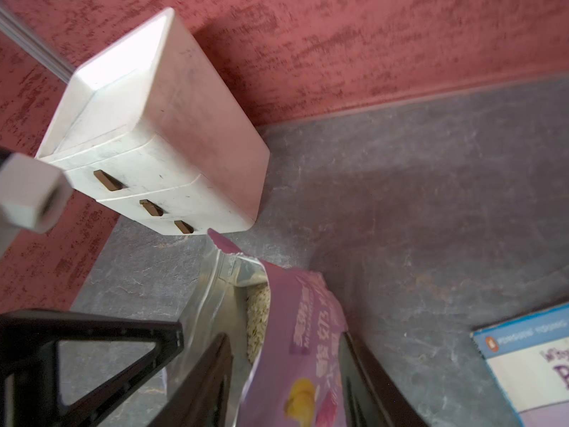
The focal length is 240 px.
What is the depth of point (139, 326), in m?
0.133
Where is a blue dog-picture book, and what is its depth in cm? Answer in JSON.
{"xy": [555, 362], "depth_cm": 21.8}
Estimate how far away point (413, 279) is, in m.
0.304
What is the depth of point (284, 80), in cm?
49.6
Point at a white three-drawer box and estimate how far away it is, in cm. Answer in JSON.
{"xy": [168, 147], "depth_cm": 29.8}
